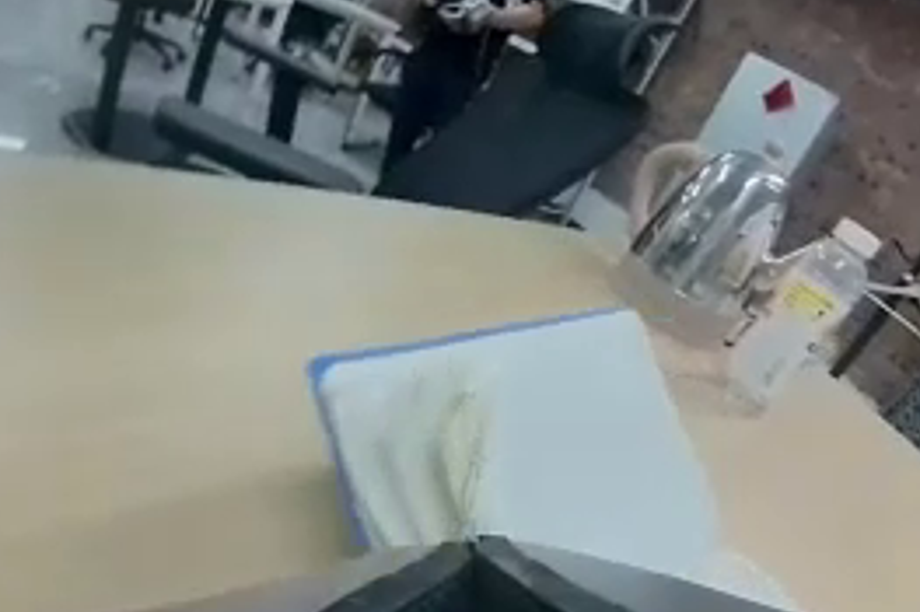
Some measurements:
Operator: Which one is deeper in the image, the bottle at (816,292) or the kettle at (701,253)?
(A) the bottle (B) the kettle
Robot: (B)
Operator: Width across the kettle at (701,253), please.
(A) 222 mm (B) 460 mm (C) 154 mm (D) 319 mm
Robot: (C)
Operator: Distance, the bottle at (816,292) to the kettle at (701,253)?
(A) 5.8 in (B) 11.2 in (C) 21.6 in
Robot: (A)
